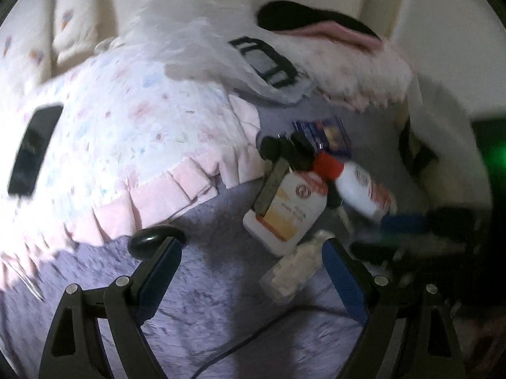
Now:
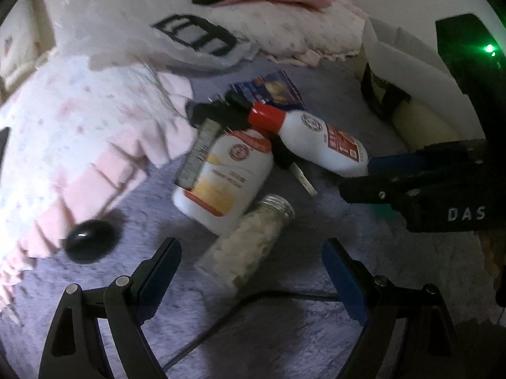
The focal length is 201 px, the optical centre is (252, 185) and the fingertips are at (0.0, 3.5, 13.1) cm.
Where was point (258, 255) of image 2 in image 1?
[307, 276]
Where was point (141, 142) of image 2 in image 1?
[219, 164]
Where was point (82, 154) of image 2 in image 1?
[158, 161]
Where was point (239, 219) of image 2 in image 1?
[297, 245]
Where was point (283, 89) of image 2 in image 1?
[337, 135]
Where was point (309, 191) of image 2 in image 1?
[348, 230]
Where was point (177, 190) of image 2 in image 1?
[247, 212]
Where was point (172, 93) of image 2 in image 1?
[242, 119]
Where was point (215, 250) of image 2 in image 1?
[274, 268]
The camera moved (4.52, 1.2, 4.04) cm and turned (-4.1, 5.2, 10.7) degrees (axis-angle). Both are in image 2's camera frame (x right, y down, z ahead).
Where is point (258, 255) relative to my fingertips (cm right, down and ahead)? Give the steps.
Match in image 1: (307, 276)
Lens distortion: too large to triangulate
Estimated depth ≈ 12.3 cm
Right of the camera = (x − centre x) × depth / focal length = (258 − 252) × 12.3 / 201 = 0.4 cm
Down from the camera = (y − centre y) × depth / focal length = (255 − 185) × 12.3 / 201 = 4.3 cm
From the fingertips = (right, down, depth) − fingertips = (0.4, 4.3, 12.3) − (0.0, 3.5, 13.1) = (0.4, 0.8, -0.8) cm
Between the fingers? yes
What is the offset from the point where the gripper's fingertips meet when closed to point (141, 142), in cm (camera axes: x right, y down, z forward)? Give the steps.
Match in image 1: (219, 164)
Lens distortion: too large to triangulate
Estimated depth ≈ 16.3 cm
Right of the camera ≈ -10.4 cm
Down from the camera ≈ -4.1 cm
From the fingertips = (right, down, depth) − fingertips = (-10.4, -4.1, 16.3) − (0.0, 3.5, 13.1) = (-10.4, -7.6, 3.2) cm
Between the fingers? no
